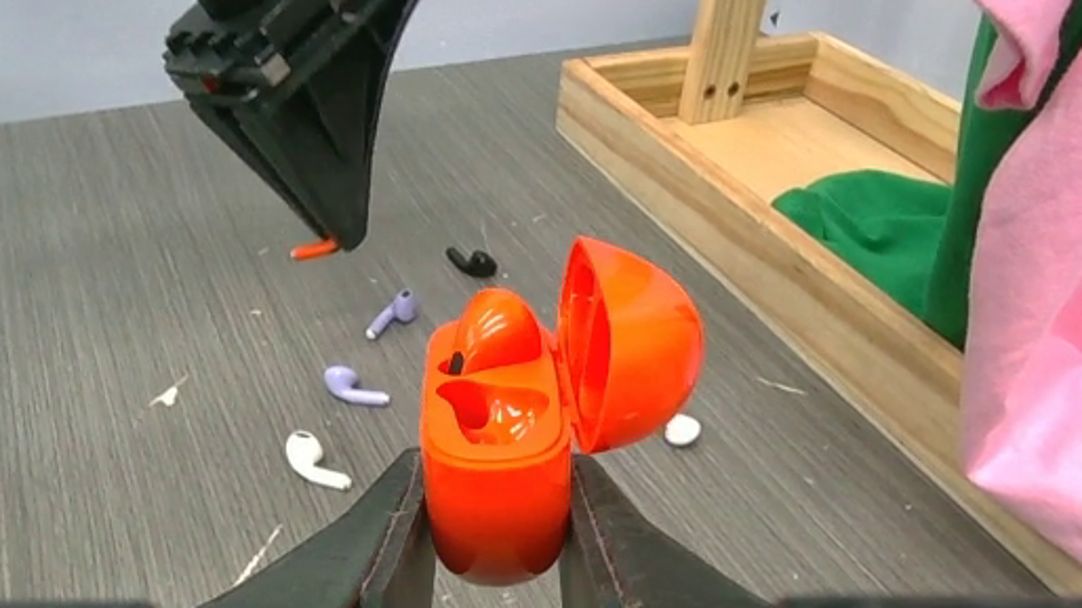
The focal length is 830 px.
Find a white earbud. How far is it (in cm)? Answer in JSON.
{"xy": [302, 447], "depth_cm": 34.4}
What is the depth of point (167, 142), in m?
0.56
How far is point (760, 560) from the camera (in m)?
0.33
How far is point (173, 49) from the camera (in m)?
0.32
